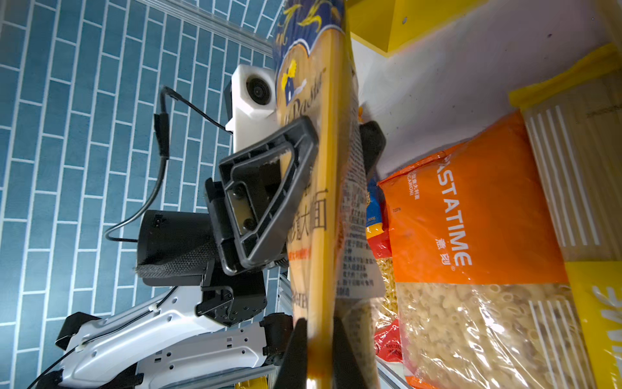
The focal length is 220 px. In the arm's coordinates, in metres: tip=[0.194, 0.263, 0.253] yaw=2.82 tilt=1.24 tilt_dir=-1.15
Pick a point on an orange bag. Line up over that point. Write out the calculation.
Orange bag: at (478, 264)
Spot straight below the gripper: (364, 322)
Gap right in the image ≈ -0.028 m, after correcting for the viewing angle (in raw pixels, the point is right of the landing spot)
Gap up in the image ≈ 0.030 m
Image right, in the arm's axes = (cos(yaw), sin(yaw)) = (cos(2.82), sin(2.82)) = (-0.949, 0.316)
Image up, in the arm's axes = (-sin(yaw), cos(yaw)) = (-0.316, -0.949)
Move = gap right × image right + gap up × image up = -0.028 × (-0.949, 0.316) + 0.030 × (-0.316, -0.949) = (0.017, -0.037) m
Target = tip + move = (0.194, 0.263) + (0.017, -0.037) = (0.211, 0.226) m
Length of the move = √(0.017² + (-0.037)²) = 0.041 m
Lined up already (within 0.02 m)? 0.041 ≥ 0.02, so no
